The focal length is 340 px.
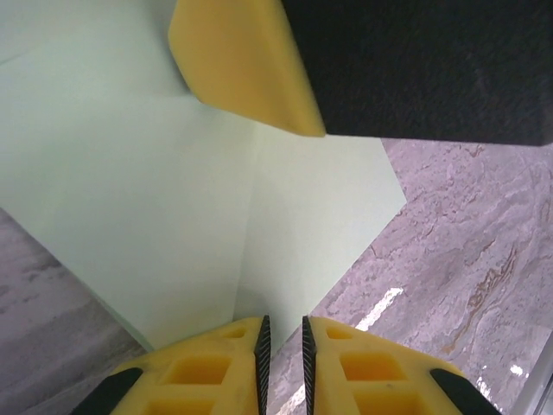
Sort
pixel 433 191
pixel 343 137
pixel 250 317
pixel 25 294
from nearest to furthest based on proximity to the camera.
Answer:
pixel 25 294 < pixel 250 317 < pixel 343 137 < pixel 433 191

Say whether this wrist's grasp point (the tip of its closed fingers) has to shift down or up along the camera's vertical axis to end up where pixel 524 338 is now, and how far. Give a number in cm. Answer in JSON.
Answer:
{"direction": "down", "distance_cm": 4.1}

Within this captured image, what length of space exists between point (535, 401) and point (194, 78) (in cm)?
26.9

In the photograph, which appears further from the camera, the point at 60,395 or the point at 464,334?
the point at 464,334

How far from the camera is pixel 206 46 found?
61 millimetres

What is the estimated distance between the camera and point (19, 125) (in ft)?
0.207

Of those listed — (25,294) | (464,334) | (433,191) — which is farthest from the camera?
(464,334)

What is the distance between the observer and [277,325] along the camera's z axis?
0.323 ft

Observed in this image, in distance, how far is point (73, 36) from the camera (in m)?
0.067

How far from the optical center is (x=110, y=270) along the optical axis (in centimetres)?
7.3

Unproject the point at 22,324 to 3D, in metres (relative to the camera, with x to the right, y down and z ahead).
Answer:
(-0.050, 0.023, 0.065)

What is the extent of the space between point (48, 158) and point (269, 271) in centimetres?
5.9

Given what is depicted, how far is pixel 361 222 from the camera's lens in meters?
0.115

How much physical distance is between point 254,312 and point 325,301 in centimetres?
2.6

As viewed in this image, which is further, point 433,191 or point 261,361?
point 433,191

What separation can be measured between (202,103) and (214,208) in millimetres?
26

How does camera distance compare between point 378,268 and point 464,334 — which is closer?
point 378,268

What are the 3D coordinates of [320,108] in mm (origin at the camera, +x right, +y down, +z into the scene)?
(6, -15, 52)

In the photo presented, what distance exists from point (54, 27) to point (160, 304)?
0.062m

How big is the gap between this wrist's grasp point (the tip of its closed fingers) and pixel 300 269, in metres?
0.019

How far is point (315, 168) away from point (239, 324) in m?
0.050

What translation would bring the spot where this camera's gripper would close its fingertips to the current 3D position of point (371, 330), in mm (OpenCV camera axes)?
(31, 9, 28)

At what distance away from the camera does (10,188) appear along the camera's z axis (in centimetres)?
6.3

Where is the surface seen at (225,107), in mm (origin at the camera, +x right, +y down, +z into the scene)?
(-11, -20, 69)

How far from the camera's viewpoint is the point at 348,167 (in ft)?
0.361

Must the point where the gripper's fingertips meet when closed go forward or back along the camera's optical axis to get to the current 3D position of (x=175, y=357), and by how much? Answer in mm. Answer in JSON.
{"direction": "back", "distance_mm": 27}

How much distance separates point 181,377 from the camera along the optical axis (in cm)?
6.5
